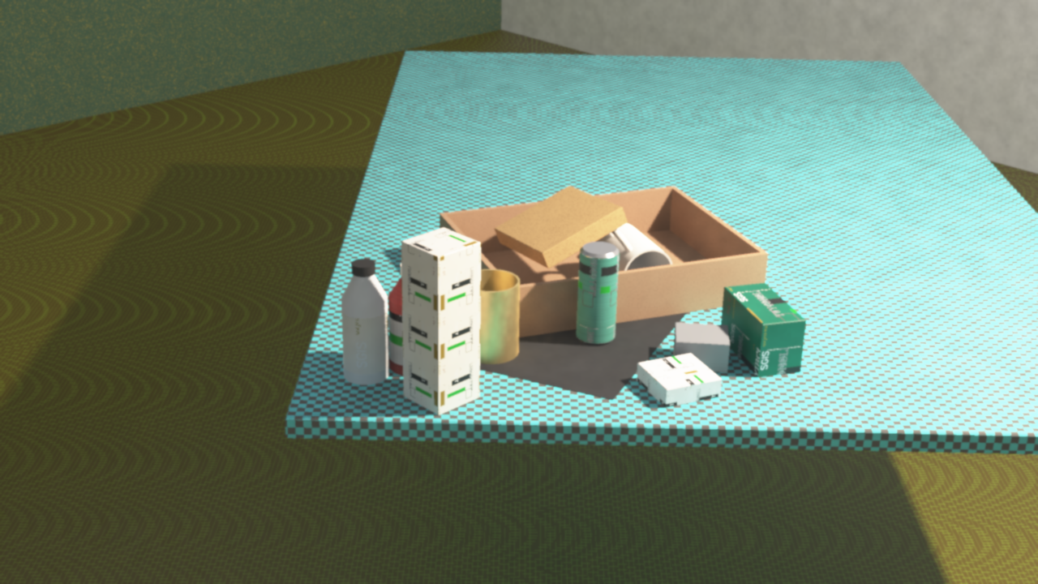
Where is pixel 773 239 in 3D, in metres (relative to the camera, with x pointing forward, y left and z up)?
(2.302, -0.412, 0.085)

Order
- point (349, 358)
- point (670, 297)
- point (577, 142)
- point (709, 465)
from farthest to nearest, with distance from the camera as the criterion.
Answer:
point (709, 465), point (577, 142), point (670, 297), point (349, 358)

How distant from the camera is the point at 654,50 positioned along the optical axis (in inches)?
225.54

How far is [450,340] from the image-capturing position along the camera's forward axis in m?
1.72

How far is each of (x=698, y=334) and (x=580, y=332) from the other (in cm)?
16.4

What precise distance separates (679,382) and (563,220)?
14.70 inches

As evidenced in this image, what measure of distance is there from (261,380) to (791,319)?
5.577ft

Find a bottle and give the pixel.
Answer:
(365, 326)

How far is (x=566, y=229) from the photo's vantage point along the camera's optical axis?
2.02m

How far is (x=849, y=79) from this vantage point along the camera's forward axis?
319.6cm

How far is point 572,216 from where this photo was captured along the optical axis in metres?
2.05

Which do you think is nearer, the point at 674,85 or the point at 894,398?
the point at 894,398

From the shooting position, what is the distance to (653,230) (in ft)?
7.58

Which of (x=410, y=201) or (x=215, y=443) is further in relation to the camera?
(x=215, y=443)

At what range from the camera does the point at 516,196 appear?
246.1cm

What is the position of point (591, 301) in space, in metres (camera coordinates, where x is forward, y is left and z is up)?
(1.903, -0.097, -0.012)

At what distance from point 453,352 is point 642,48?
4219mm

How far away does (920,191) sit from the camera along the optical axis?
252.5 centimetres
